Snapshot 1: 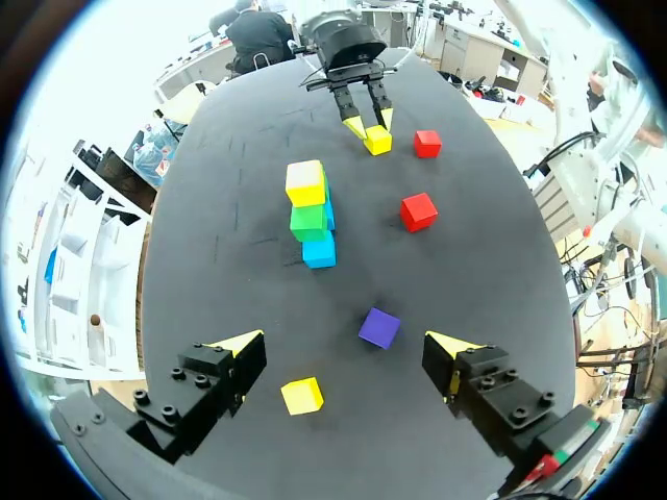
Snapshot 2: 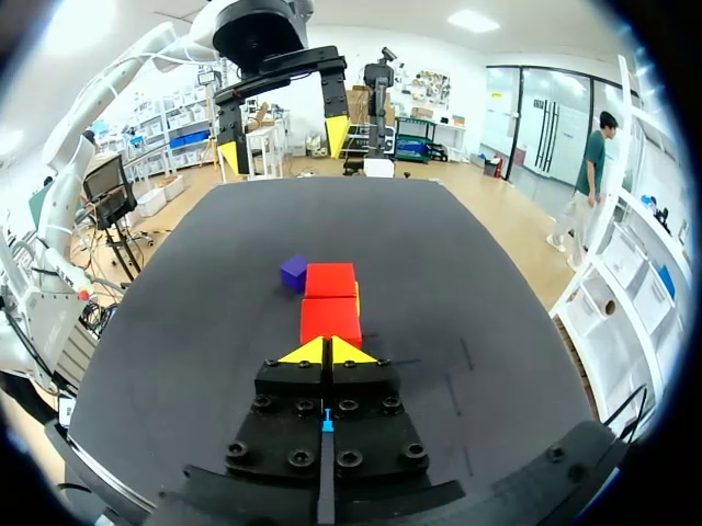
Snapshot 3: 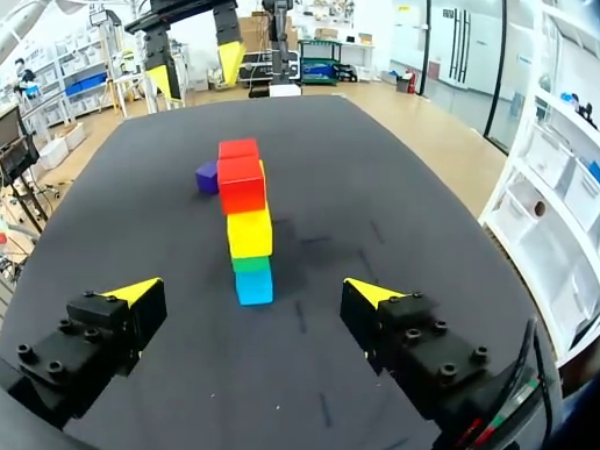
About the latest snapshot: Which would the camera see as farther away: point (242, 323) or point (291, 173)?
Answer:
point (291, 173)
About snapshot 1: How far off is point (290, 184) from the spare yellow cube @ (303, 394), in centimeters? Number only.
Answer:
19.1
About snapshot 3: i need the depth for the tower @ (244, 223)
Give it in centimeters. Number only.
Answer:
16.5
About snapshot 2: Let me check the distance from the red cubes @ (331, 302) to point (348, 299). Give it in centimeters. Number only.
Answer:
1.0
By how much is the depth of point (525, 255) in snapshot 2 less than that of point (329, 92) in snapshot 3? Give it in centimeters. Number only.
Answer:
165.9
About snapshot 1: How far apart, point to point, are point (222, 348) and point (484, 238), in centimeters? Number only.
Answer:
28.8
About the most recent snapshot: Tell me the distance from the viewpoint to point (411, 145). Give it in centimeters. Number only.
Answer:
214.2
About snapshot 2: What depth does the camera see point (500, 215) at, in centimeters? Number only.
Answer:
215.4
